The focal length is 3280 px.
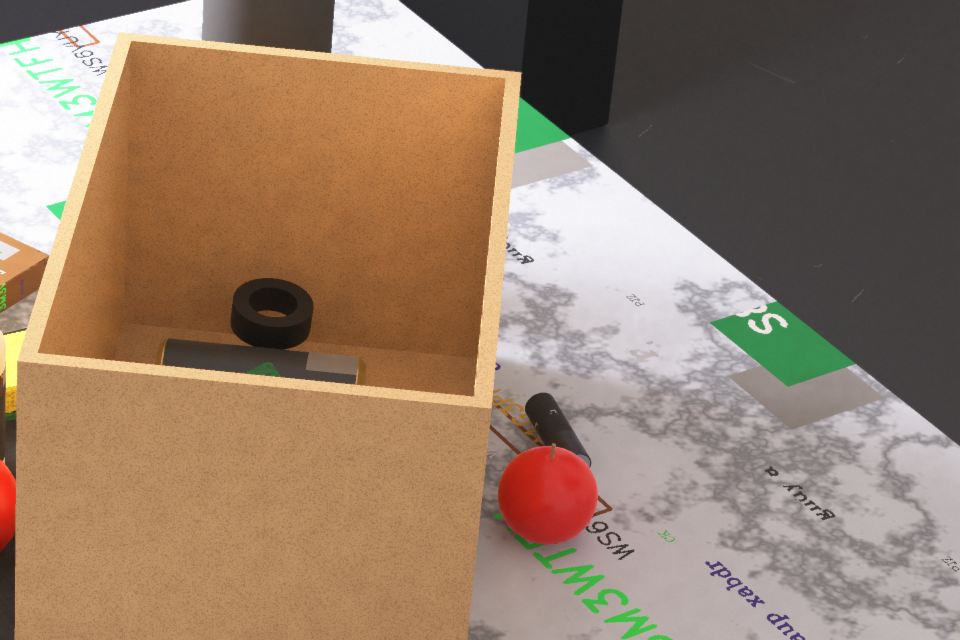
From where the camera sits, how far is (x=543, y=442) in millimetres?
2132

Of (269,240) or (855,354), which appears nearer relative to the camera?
(269,240)

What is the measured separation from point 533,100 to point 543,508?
1.758m

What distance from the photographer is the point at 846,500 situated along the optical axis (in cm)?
211.9

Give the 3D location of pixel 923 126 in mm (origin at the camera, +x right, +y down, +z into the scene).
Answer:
(527, -230, 3892)

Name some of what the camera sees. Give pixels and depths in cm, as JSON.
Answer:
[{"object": "battery", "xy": [553, 425], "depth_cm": 212.7}]

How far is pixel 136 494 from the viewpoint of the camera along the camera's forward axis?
1830 millimetres

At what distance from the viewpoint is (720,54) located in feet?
13.123

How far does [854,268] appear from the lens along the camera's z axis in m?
3.612

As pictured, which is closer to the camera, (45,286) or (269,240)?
(45,286)

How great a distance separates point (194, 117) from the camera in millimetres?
2123

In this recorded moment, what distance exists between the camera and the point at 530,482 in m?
2.021

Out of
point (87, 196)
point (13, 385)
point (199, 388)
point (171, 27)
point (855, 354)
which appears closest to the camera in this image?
point (199, 388)

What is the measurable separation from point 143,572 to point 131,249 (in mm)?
376

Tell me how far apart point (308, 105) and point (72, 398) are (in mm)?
382

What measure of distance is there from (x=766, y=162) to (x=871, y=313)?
1.051 feet

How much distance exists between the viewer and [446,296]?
218.8 cm

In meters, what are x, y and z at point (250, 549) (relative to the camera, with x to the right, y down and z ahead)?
(-0.129, 0.129, 1.847)
